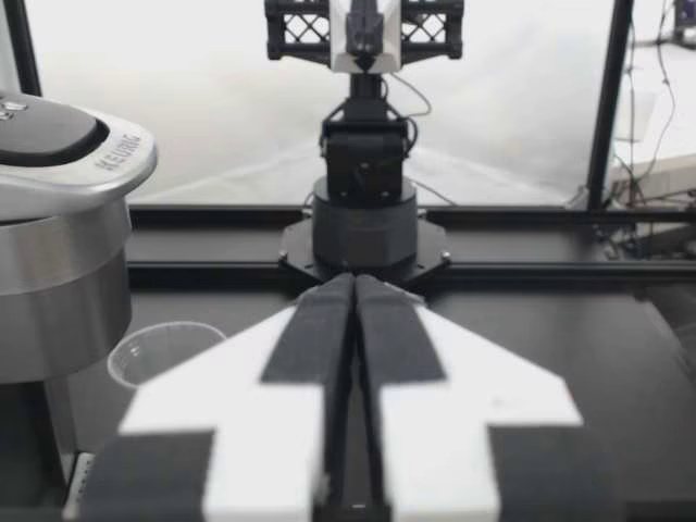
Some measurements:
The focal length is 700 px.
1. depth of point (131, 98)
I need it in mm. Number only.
942
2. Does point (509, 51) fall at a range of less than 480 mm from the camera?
No.
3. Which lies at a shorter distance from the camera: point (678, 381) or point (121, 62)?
point (678, 381)
